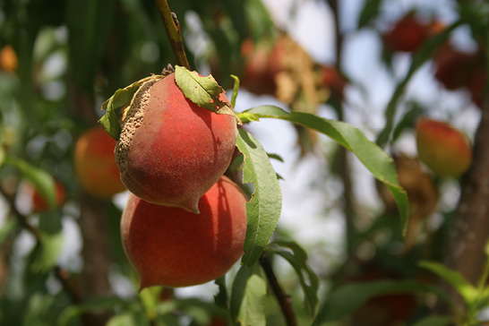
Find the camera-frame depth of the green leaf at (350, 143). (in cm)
42.9 cm
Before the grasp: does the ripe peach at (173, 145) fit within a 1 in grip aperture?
nope
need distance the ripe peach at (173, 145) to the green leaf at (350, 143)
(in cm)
11.3 cm
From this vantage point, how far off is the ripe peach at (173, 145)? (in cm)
36.6 cm
